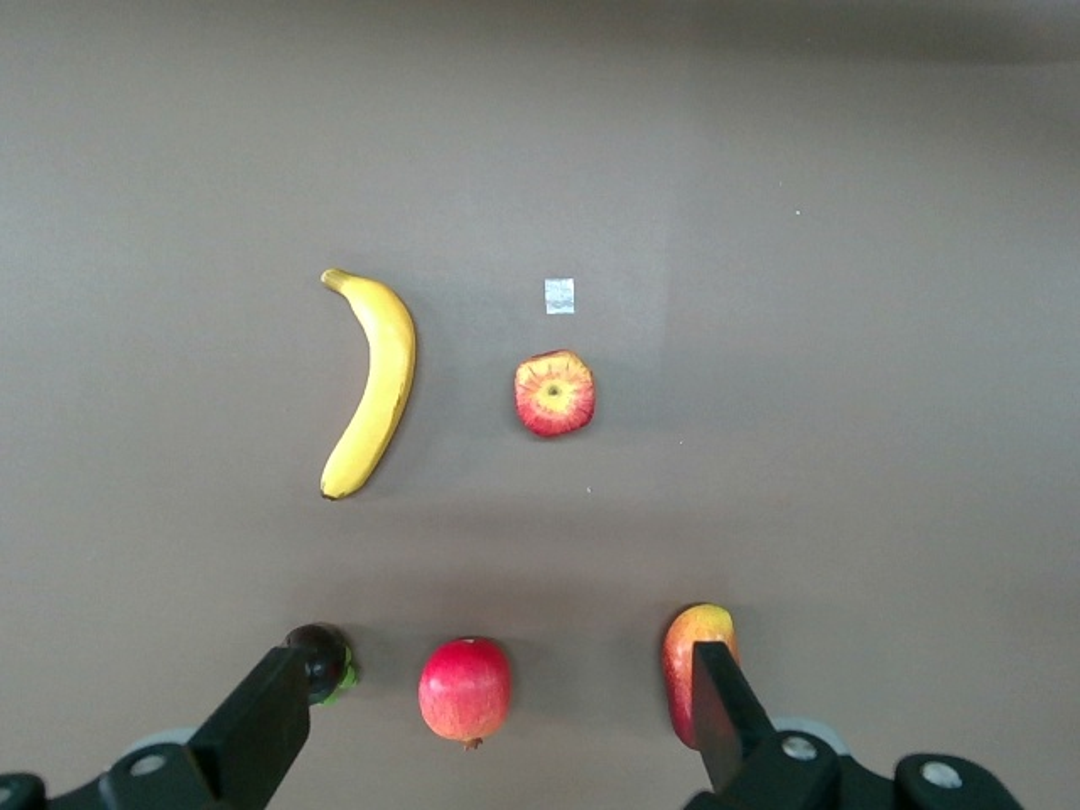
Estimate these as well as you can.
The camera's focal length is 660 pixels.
For my lab report, what is the width of the apple at (x=552, y=380)? Use millimeters.

61

I'd like to know the width of the pomegranate at (x=466, y=674). Use millimeters.

72

I'm wondering how far the apple at (x=552, y=380) is from the small pale tag at (x=557, y=287). Use millimeters.

98

